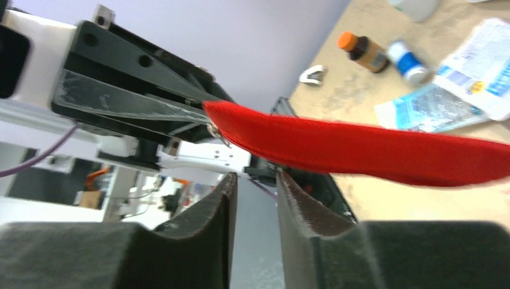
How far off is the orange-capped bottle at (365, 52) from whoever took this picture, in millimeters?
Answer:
443 millimeters, roughly.
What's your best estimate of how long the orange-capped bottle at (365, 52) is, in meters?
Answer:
around 0.102 meters
